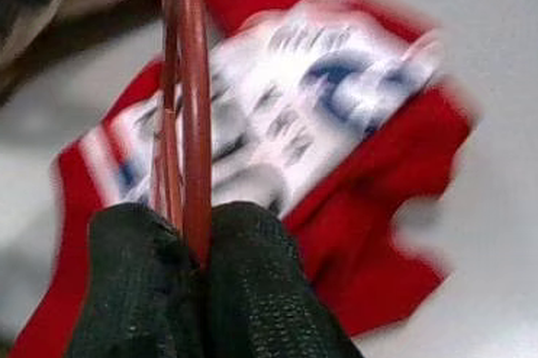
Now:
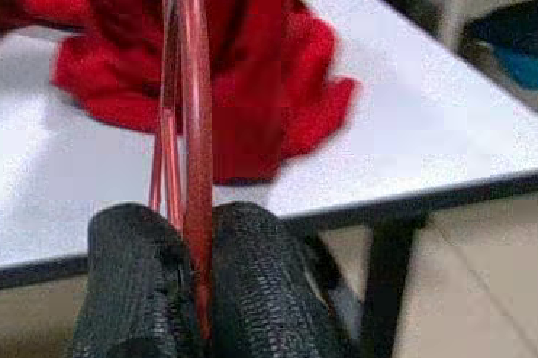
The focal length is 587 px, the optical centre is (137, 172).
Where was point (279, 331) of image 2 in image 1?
on the gripper
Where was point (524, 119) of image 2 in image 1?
out of view
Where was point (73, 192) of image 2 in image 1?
hidden
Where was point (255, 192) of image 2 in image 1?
out of view
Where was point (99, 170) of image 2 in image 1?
hidden
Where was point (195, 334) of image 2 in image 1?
on the gripper
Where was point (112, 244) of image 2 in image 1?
on the gripper
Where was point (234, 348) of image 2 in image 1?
on the gripper
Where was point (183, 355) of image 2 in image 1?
on the gripper
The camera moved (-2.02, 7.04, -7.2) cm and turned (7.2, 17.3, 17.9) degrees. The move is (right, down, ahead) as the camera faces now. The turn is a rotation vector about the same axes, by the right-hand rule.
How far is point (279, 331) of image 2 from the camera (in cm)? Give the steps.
Match in image 1: it moves with the camera, so can't triangulate
Depth by eye ≈ 6.1 cm
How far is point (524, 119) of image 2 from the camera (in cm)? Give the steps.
Match in image 1: out of view, so can't triangulate
Depth by eye ≈ 32.9 cm
